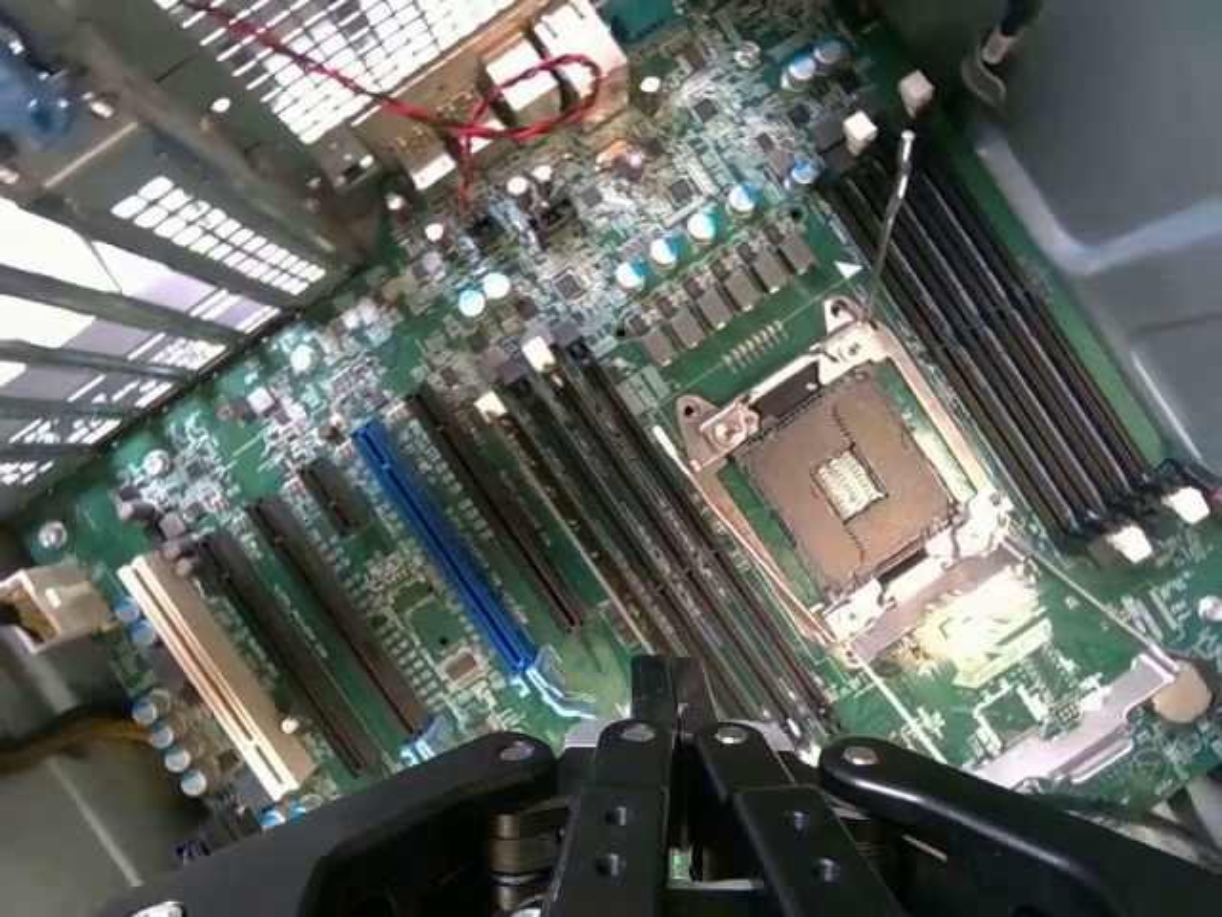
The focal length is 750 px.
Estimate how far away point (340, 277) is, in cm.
23.5
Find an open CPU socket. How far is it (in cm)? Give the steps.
Location: (850, 478)
Edges: (771, 374), (930, 605)
Size in pixels = √((930 − 771)² + (605 − 374)²) = 280 px
True size ≈ 8.8 cm
Distance from the camera = focal length × true size ÷ size in pixels = 750 × 8.8 ÷ 280 = 23.6 cm
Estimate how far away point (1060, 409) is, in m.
0.23
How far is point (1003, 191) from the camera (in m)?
0.23
